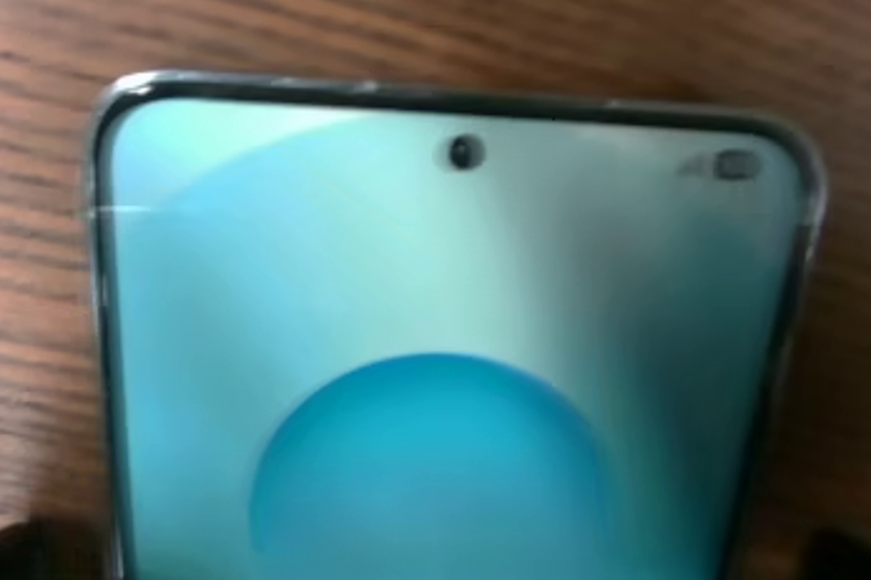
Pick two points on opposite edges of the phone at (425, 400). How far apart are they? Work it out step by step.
True span: about 7.2 cm
Edge pixels: (106, 400), (769, 400)
Span in pixels = 769 - 106 = 663 px
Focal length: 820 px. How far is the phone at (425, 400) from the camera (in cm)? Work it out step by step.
Distance from the camera = focal length * true span / span in pixels = 820 * 7.2 / 663 = 8.9 cm
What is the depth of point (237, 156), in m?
0.079
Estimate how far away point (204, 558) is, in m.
0.092
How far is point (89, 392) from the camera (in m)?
0.090
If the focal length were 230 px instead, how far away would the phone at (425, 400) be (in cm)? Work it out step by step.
Distance from the camera = focal length * true span / span in pixels = 230 * 7.2 / 663 = 2.5 cm
